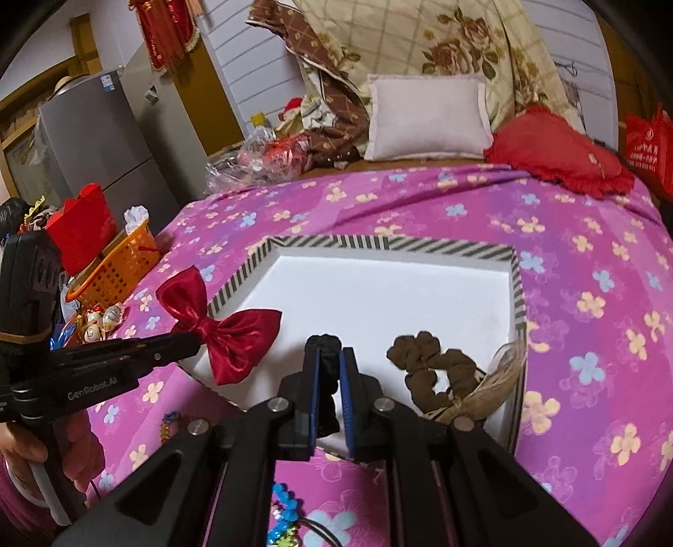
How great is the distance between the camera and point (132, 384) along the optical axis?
0.100m

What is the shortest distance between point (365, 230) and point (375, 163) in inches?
18.51

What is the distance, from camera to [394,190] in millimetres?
437

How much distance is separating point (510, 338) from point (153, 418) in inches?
15.50

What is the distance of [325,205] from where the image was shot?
49.3 cm

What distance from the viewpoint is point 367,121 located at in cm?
73.6

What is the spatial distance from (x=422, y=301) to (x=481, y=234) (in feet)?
0.487

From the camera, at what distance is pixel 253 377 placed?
0.245m

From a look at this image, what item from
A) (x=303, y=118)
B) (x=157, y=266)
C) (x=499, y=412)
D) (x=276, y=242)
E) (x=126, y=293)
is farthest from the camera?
(x=303, y=118)

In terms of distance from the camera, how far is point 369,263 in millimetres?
313

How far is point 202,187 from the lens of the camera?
1.518 metres

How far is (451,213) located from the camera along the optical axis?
349 millimetres

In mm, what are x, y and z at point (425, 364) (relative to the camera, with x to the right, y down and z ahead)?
(78, 59, 182)

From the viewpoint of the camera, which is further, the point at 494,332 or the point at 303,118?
the point at 303,118

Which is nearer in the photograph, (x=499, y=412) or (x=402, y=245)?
(x=499, y=412)

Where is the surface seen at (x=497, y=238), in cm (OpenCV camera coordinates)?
(22.7, -6.5, 28.1)

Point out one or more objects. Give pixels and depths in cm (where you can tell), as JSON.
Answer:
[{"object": "blue bead bracelet", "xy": [282, 515]}, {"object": "white pillow", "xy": [427, 115], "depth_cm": 60.1}, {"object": "multicolour bead bracelet", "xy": [170, 423]}, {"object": "tan bow", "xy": [500, 378], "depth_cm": 13.0}, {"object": "brown scrunchie", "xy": [433, 370], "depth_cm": 17.4}, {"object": "red box", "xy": [82, 229]}]

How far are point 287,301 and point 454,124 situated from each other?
2.279 ft
